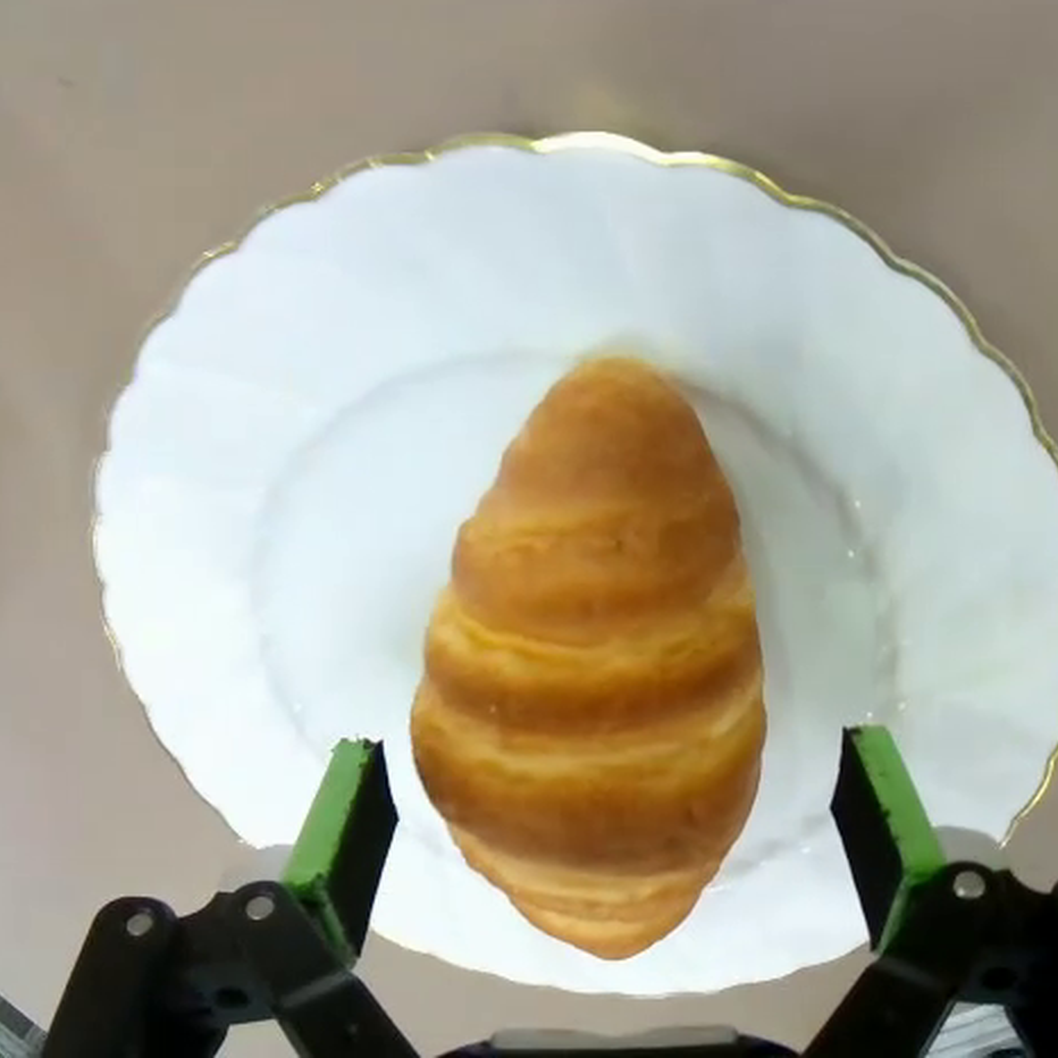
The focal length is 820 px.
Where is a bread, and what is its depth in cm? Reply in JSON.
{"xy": [593, 648], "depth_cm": 12.9}
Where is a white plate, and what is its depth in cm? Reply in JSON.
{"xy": [303, 378], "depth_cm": 14.6}
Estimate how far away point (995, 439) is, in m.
0.125
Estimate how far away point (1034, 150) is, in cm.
11.4
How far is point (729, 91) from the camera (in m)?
0.120
